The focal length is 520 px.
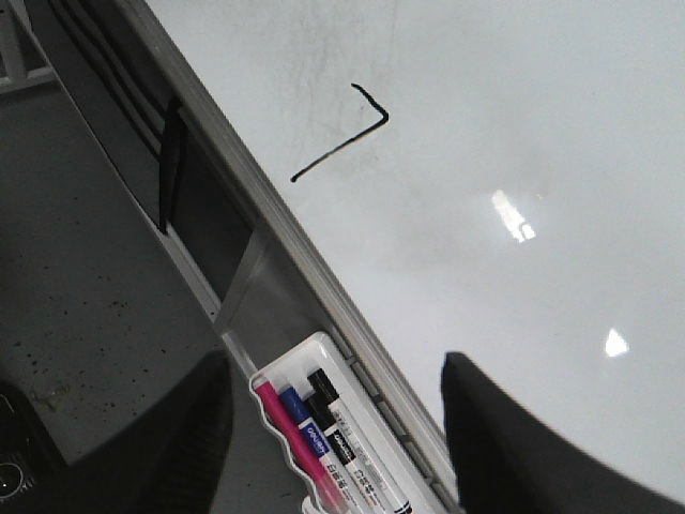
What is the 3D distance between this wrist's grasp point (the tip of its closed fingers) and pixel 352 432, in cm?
36.4

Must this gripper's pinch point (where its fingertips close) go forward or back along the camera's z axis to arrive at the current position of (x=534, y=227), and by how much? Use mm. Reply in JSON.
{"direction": "forward", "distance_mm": 176}

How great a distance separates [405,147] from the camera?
1.049ft

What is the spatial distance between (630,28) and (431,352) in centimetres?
20.6

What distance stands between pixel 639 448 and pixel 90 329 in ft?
3.345

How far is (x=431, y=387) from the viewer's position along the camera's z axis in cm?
32.4

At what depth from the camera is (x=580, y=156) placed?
28.1 centimetres

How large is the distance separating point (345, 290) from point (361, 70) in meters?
0.140

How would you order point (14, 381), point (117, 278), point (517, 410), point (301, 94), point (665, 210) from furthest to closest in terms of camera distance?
1. point (117, 278)
2. point (14, 381)
3. point (301, 94)
4. point (665, 210)
5. point (517, 410)

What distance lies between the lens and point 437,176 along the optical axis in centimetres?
31.3

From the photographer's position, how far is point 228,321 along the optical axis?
2.240 ft

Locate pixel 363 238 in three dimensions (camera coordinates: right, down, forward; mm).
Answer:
(11, -5, 335)

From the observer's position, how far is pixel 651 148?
0.880 feet

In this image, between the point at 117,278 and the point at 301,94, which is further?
the point at 117,278

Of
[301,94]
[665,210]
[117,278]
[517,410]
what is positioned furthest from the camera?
[117,278]

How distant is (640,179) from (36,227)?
1.159 m

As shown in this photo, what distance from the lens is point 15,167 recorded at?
1150 millimetres

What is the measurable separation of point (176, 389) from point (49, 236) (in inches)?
46.32

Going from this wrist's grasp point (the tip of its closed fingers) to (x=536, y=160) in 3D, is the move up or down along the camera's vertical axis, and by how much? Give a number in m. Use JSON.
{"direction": "up", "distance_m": 0.079}

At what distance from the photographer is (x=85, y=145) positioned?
1218mm

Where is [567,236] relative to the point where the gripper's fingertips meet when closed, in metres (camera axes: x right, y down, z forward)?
(0.120, -0.037, 0.170)

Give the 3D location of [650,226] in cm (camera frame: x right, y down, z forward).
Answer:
(15.6, -1.0, 27.1)

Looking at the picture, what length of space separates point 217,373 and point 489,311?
235 millimetres

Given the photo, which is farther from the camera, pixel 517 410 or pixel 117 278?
pixel 117 278

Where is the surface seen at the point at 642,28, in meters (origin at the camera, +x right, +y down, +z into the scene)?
(0.148, -0.109, 0.265)

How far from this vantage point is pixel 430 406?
1.068 feet

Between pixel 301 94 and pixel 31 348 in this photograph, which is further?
pixel 31 348
